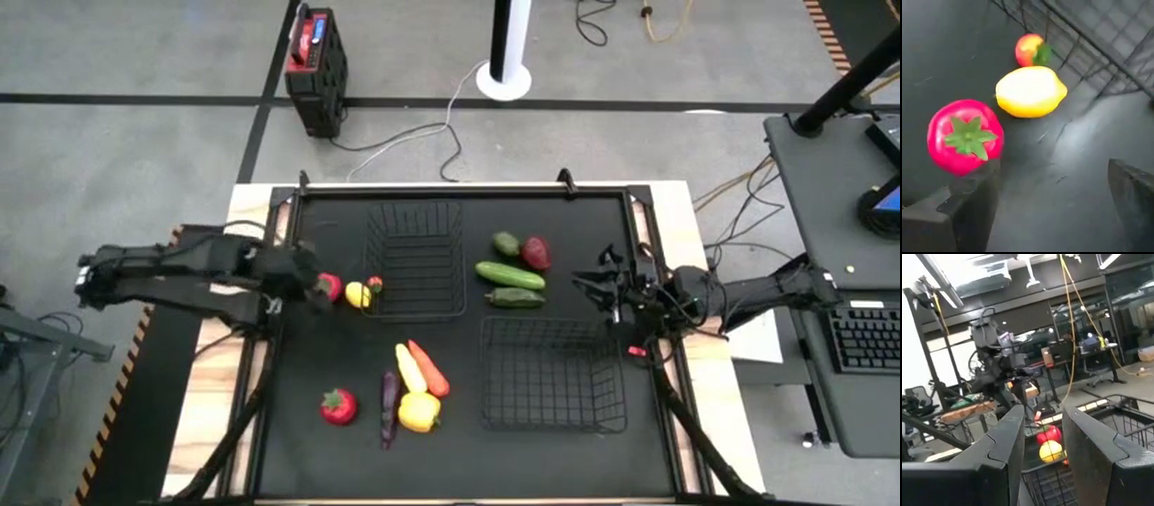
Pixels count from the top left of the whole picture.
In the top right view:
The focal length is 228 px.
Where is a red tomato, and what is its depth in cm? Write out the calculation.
Location: (964, 135)
Endpoints: (929, 154), (997, 119)
Size in pixels = √((997 - 929)² + (154 - 119)²) = 76 px
True size ≈ 6.5 cm
Distance from the camera = focal length · true size / size in pixels = 228 · 6.5 / 76 = 19.5 cm
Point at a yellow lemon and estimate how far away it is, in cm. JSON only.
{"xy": [1031, 91], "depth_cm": 21.3}
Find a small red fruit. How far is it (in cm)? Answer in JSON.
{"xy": [1032, 48], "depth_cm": 22.9}
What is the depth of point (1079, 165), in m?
0.261
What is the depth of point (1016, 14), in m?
0.261
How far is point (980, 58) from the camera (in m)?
0.255
